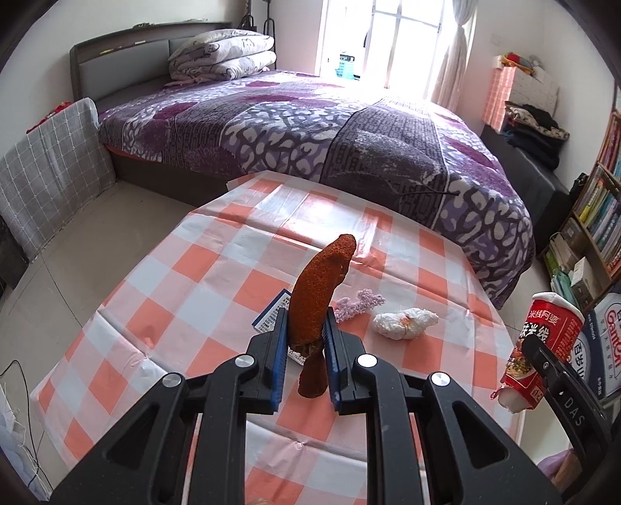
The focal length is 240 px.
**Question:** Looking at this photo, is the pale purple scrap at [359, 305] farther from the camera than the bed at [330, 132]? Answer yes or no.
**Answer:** no

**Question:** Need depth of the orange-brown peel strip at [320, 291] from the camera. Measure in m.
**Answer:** 0.109 m

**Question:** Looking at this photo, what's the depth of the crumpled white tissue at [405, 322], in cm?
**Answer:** 26.0 cm

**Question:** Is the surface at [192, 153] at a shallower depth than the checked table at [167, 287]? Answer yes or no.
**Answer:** no

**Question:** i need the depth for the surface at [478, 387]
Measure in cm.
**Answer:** 22.3 cm

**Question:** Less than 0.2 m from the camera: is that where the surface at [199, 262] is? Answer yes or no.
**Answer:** no

